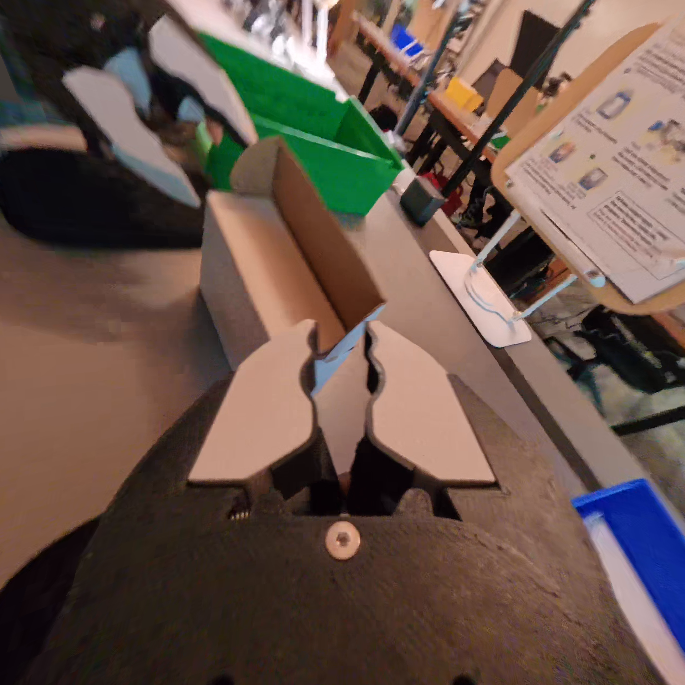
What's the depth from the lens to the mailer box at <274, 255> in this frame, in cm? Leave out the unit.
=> 20.8
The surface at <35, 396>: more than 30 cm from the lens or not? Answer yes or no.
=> no
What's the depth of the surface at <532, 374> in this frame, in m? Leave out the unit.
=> 0.492
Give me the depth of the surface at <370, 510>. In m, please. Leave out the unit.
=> 0.246
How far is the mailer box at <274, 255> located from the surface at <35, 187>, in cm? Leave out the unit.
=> 23.3
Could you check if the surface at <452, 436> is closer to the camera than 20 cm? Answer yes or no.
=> yes
